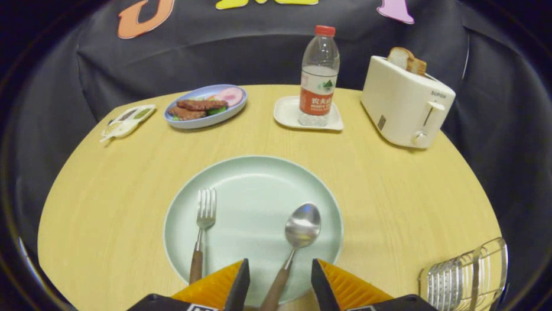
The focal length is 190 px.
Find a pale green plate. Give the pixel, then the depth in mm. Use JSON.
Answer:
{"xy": [255, 182], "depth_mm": 258}

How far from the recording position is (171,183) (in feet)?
0.885

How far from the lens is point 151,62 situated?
21.45 inches

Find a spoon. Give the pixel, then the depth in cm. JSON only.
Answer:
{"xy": [291, 253], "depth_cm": 17.7}

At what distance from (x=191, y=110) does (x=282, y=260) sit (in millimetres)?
388

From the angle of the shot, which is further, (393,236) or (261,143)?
(261,143)

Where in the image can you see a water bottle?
(319, 75)

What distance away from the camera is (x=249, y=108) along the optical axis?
0.446m

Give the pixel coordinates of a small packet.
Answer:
[127,122]

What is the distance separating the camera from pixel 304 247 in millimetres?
184

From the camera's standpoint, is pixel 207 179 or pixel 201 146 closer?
pixel 207 179

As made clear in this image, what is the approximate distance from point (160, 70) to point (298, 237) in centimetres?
80.5

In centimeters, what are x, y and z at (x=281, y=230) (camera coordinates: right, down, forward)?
(0.6, 9.9, 20.3)

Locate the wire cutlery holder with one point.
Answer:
(465, 282)

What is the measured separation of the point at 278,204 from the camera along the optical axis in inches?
9.09

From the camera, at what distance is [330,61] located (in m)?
0.266

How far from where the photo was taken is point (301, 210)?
214mm

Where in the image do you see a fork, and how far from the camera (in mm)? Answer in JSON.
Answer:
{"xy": [205, 217], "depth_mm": 214}

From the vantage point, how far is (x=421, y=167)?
28.7 cm

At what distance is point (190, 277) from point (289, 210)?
146mm

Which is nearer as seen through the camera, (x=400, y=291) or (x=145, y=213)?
(x=400, y=291)

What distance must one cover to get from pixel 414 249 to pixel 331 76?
1.066ft

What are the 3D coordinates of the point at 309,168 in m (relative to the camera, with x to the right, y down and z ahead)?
(0.051, 0.022, 0.290)
